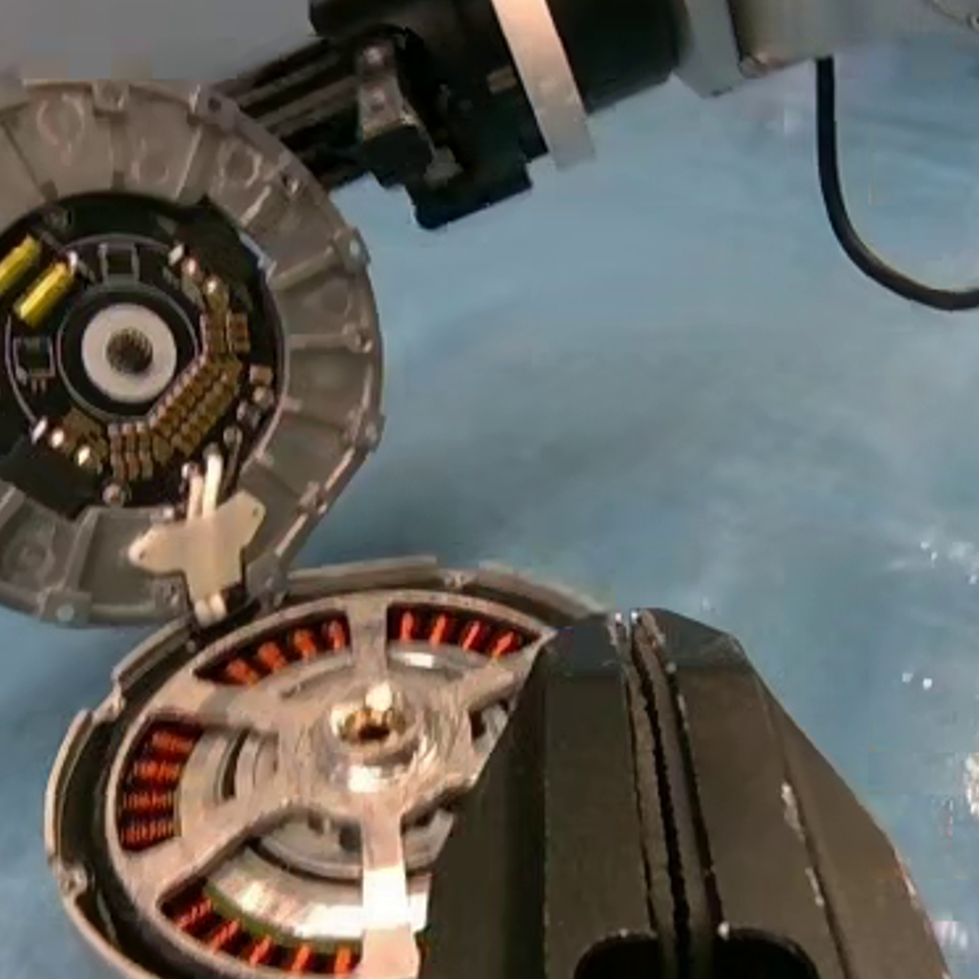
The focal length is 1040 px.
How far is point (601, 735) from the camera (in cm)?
7.6
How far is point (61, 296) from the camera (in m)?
0.170
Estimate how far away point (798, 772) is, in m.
0.073
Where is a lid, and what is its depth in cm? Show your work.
Pixel: (96, 327)
Endpoints: (93, 82), (93, 622)
Size in pixels = 622 - 82 = 540 px
True size ≈ 8.8 cm
Distance = focal length × true size / size in pixels = 1040 × 8.8 / 540 = 16.9 cm
